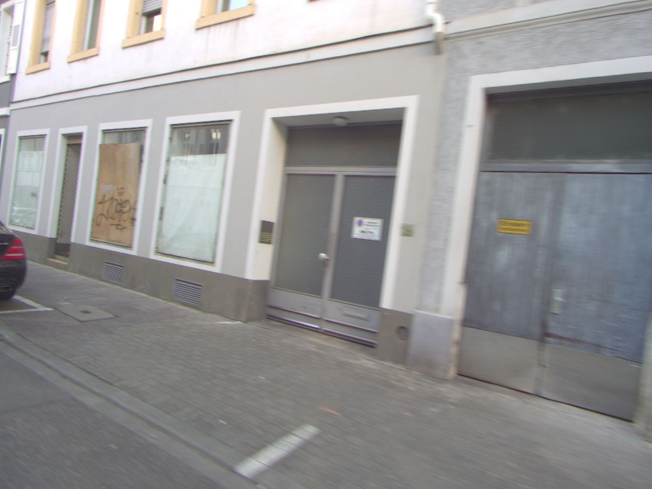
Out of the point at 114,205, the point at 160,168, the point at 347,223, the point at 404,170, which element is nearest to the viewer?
the point at 404,170

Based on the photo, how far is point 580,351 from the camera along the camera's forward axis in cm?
413

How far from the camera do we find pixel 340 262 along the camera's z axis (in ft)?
19.8

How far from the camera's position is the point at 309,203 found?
6498 millimetres

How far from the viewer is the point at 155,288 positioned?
7793 millimetres

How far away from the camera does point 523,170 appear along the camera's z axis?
15.0 feet

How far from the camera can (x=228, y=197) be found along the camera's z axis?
22.7 ft

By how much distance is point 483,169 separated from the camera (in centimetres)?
481

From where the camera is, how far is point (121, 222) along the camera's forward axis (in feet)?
28.4

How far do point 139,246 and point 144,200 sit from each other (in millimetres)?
903

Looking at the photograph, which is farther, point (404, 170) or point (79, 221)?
point (79, 221)

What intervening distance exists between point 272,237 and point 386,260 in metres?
2.10

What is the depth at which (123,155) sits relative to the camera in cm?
865

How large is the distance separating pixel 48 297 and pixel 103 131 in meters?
3.97

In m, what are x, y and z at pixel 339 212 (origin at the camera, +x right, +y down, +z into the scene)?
(0.21, -0.47, 6.13)

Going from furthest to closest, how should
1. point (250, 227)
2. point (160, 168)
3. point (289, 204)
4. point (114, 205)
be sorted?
1. point (114, 205)
2. point (160, 168)
3. point (289, 204)
4. point (250, 227)

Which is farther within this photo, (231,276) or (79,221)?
(79,221)

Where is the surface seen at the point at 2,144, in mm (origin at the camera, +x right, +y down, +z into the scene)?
(-9665, -2853, 12483)

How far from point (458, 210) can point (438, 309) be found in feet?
3.82

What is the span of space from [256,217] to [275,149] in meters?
1.12

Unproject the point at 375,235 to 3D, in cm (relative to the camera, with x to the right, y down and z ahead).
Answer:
(72, -12, 580)

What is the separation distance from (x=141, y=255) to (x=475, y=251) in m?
6.42

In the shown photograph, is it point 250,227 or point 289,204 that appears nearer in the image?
point 250,227
